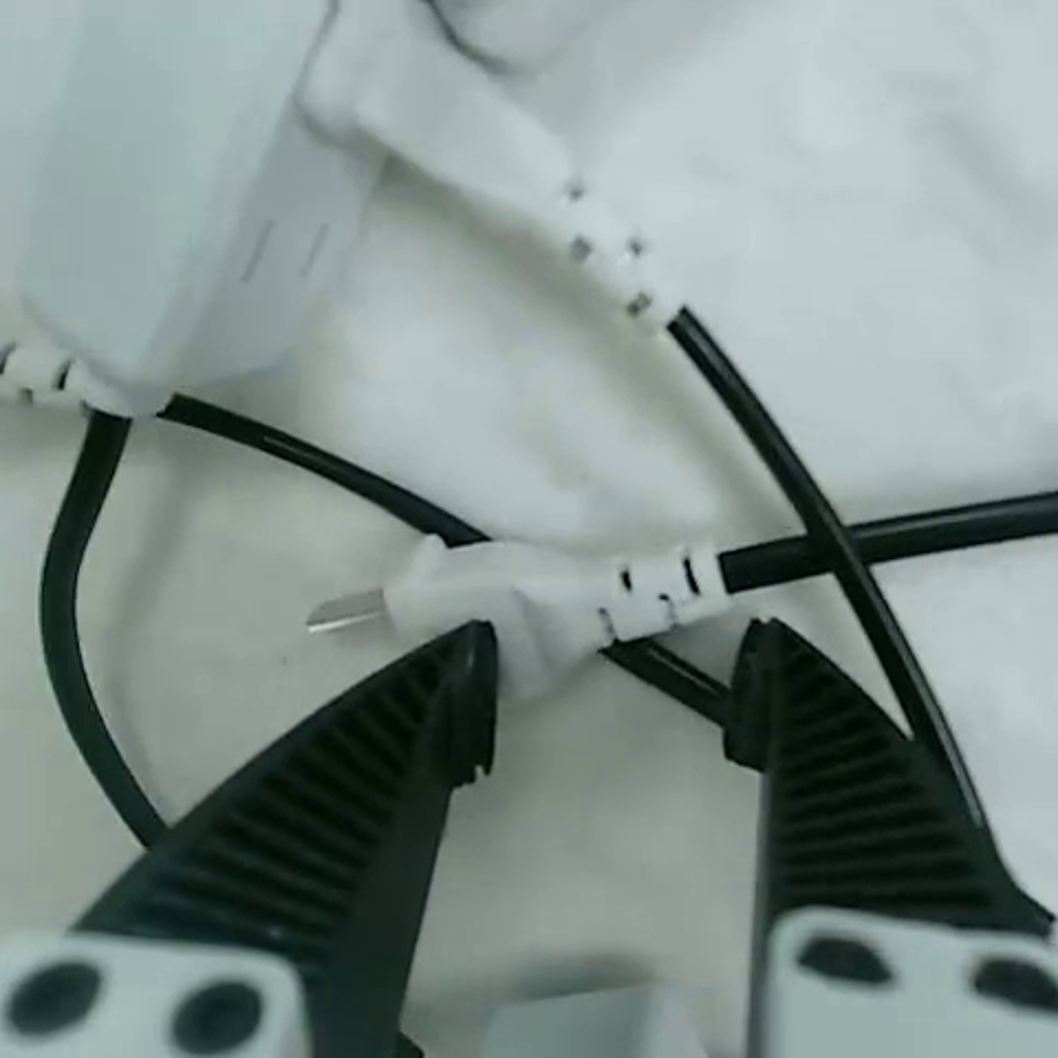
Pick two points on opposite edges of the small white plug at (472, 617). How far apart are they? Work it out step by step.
Physical size ≈ 5.5 cm
Endpoints: (314, 614), (697, 623)
Apparent size = sqrt((697 - 314)^2 + (623 - 614)^2) = 383 px
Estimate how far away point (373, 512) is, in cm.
13.6
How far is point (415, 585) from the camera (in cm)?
13.2
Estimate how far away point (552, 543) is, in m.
0.132
